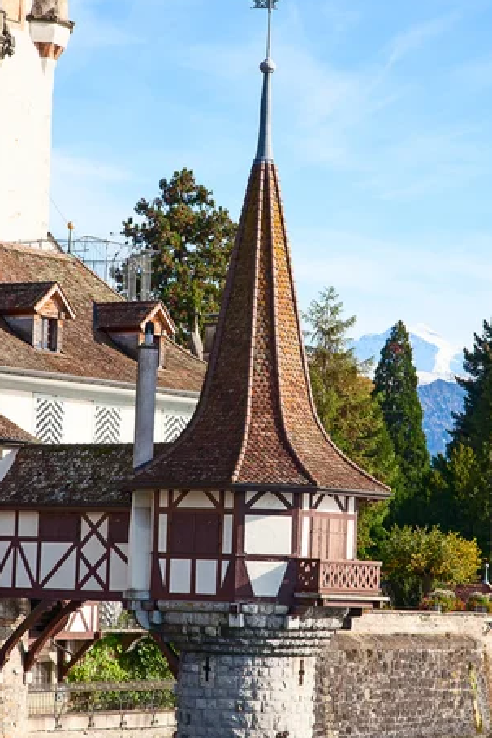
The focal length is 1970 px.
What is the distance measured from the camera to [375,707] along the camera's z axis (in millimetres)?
51018

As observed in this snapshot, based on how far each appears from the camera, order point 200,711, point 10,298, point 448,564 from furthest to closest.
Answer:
1. point 448,564
2. point 10,298
3. point 200,711

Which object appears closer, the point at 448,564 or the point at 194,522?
the point at 194,522

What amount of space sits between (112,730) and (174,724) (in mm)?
2134

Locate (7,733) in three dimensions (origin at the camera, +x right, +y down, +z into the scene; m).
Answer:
(-4.89, 7.47, 40.25)

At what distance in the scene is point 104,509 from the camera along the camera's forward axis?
38.7m

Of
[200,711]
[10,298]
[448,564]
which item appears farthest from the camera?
[448,564]

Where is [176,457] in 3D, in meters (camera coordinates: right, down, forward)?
(-1.32, 1.68, 37.34)

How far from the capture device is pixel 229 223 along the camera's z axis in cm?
6934

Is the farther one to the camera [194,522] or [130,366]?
[130,366]

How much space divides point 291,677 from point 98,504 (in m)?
5.19

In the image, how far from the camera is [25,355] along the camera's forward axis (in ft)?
144

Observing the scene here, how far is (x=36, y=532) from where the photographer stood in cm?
3982

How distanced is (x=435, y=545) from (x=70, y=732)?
23.2 meters

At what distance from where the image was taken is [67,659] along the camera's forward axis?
4480 centimetres

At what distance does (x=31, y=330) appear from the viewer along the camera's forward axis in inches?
1752

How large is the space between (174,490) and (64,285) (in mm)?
12496

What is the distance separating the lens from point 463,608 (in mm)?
60447

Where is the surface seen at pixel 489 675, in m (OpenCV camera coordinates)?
(7.20, 9.04, 58.17)

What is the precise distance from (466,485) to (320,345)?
801cm

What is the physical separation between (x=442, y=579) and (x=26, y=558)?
87.1ft

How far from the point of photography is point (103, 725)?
43.8 m

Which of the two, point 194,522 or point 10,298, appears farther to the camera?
point 10,298
